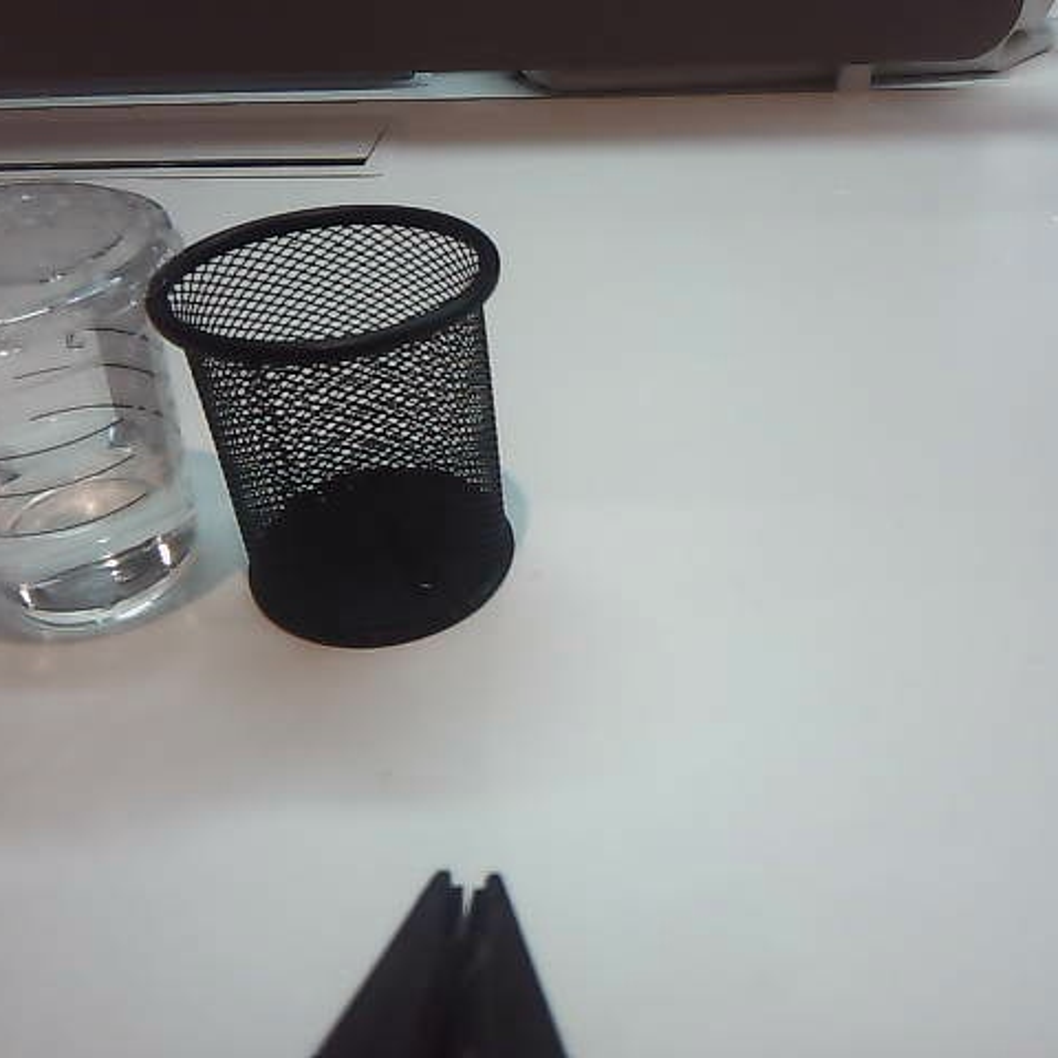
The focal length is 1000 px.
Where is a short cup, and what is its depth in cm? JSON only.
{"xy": [31, 397], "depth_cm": 24.5}
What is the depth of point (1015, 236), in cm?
50.3
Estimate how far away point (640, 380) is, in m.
0.404
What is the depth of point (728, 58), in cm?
69.7
